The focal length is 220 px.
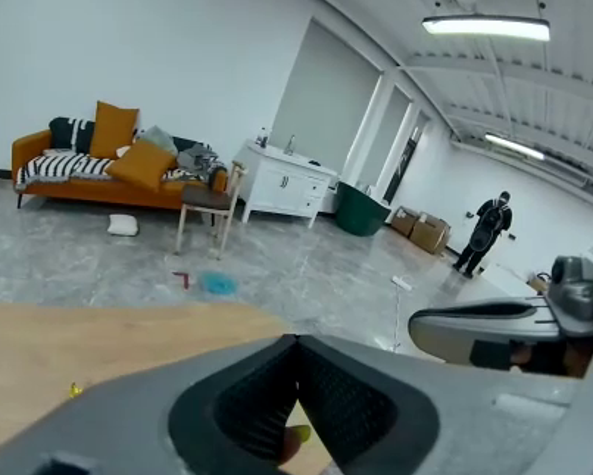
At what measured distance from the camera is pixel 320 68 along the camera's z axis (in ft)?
7.675

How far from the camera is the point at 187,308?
56.5cm

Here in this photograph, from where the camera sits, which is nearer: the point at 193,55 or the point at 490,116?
the point at 193,55

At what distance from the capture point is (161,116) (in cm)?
173.7

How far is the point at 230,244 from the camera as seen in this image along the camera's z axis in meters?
1.807

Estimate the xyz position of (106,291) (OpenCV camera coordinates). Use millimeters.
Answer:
(-968, 291, 926)

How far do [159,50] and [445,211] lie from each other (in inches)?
242.19

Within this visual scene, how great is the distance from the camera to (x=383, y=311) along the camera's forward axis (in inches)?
66.65

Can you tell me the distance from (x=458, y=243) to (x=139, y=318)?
6.020 metres

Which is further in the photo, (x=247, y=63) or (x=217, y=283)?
(x=247, y=63)

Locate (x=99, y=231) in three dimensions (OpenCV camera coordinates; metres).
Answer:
(-1.386, -0.024, 1.265)

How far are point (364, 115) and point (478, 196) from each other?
139.42 inches

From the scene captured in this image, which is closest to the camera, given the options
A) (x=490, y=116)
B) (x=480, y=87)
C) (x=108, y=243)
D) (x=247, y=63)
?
(x=108, y=243)

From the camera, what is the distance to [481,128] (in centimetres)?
355.5

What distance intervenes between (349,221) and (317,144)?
118.8cm

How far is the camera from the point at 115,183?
1.298m

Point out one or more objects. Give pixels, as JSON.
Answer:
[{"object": "table", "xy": [47, 363]}]

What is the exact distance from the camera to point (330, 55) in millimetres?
2302
